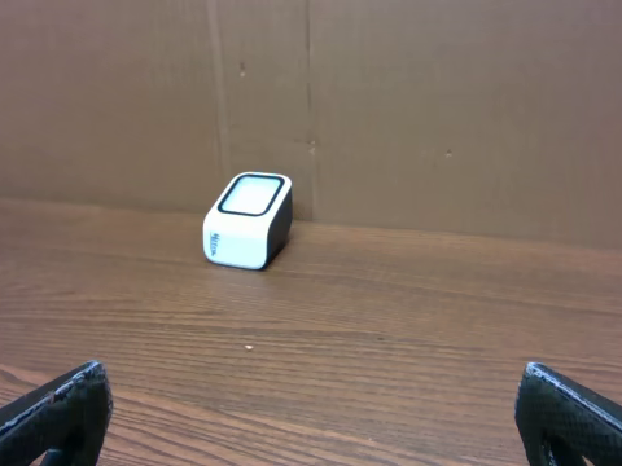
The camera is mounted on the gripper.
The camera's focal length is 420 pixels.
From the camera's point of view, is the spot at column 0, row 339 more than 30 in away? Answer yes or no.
no

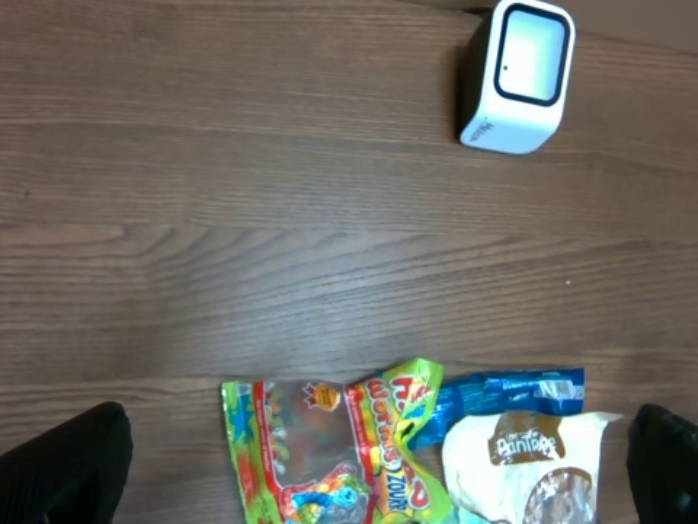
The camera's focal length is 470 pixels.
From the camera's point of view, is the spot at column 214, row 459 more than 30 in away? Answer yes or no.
no

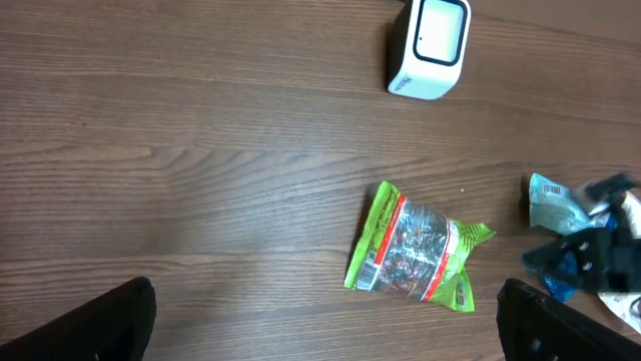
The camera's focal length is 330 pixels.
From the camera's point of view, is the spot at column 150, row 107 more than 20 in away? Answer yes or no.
no

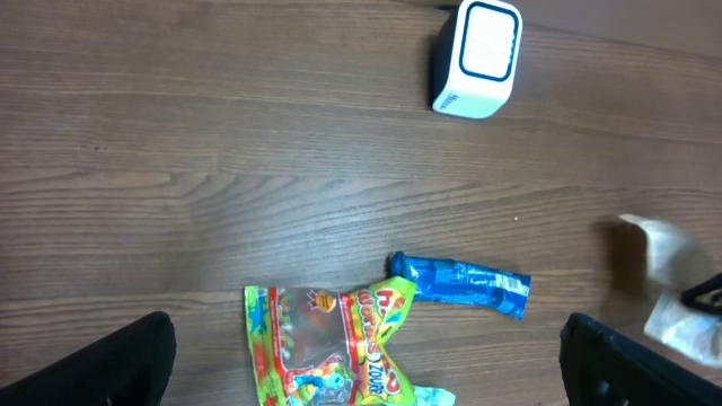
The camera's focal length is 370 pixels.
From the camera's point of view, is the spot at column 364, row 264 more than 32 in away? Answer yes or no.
no

